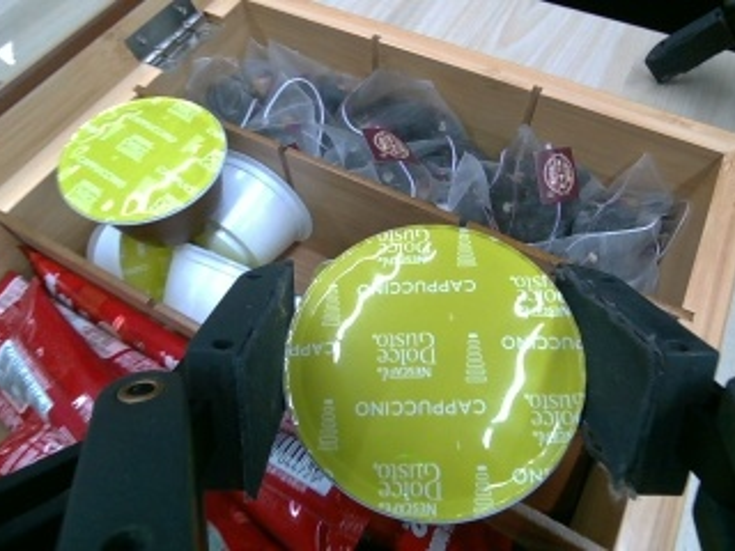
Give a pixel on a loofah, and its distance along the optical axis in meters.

Not in this picture.

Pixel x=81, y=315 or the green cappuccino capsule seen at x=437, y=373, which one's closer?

green cappuccino capsule seen at x=437, y=373

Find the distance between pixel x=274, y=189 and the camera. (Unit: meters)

0.196

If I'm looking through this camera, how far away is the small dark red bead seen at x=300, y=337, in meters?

Can't see any small dark red bead.

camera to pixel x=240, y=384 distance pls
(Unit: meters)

0.068

